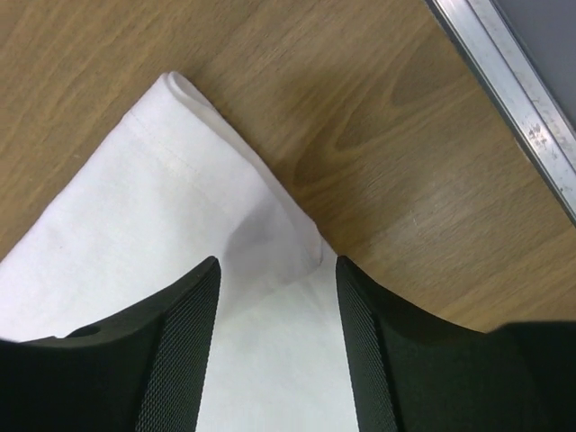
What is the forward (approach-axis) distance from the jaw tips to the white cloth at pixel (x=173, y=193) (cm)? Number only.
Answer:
2.9
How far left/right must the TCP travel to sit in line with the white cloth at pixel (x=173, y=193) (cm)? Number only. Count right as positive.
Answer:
-4.6
